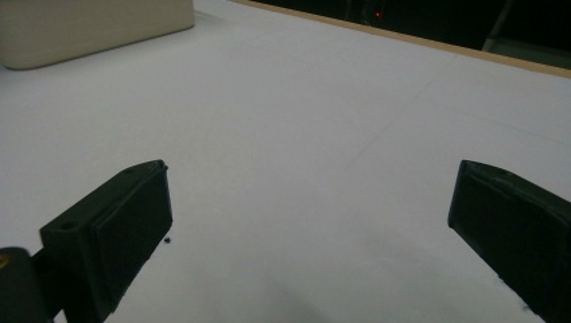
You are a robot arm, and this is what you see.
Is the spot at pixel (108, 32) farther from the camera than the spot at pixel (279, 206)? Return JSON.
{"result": true}
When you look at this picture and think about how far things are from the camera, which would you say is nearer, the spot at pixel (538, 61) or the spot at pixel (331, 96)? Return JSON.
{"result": "spot at pixel (331, 96)"}
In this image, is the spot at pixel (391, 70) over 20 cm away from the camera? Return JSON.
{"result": true}
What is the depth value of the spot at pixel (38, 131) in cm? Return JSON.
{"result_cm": 23.3}
